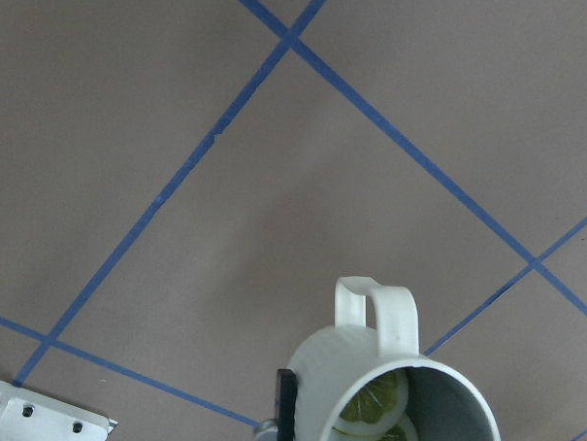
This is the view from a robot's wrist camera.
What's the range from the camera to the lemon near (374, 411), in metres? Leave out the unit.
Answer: 0.264
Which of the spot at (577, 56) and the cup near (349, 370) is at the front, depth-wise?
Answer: cup near (349, 370)
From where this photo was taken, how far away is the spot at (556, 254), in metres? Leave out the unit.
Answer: 0.535
